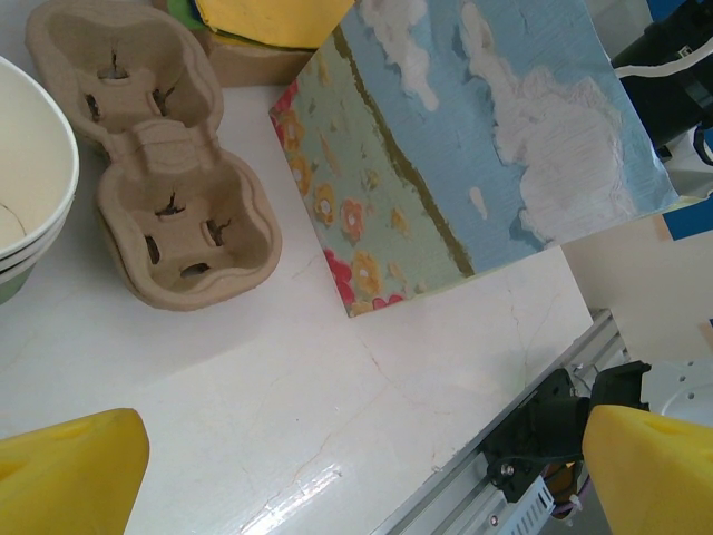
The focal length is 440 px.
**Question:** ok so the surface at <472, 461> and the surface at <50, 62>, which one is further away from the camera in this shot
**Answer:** the surface at <472, 461>

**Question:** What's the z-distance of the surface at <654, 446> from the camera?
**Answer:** roughly 7.3cm

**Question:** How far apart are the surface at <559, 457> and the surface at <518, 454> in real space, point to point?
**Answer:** roughly 4.5cm

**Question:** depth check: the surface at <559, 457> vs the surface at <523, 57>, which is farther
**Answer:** the surface at <559, 457>

